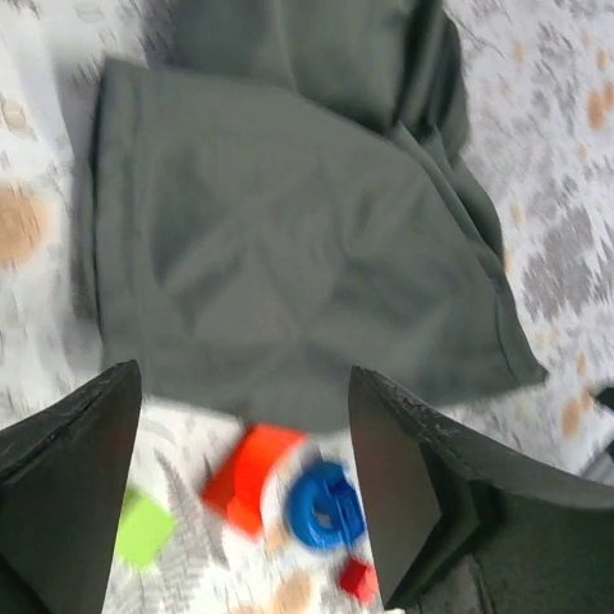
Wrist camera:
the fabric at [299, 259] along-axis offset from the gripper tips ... 10.8 cm
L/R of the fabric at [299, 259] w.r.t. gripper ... right
